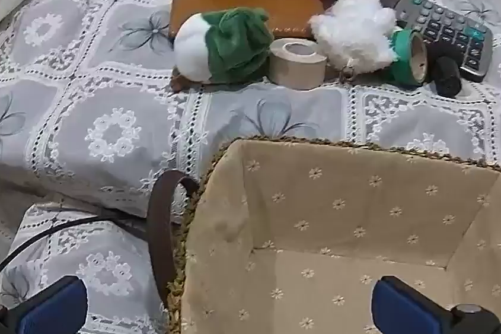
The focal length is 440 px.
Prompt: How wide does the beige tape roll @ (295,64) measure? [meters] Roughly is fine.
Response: 0.05

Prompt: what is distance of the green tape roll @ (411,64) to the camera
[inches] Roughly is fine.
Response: 13

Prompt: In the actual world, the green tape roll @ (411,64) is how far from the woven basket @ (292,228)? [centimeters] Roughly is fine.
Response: 17

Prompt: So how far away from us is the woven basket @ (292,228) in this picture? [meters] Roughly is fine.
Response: 0.35

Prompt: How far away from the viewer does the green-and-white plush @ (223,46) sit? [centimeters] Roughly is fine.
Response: 32

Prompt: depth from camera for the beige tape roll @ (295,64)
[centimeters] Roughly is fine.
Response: 34

